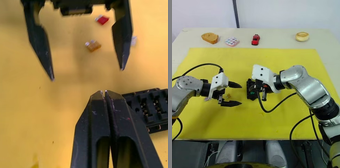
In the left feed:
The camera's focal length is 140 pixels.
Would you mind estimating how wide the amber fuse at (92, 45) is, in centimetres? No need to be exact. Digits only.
2
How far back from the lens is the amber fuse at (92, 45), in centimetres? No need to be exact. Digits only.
20
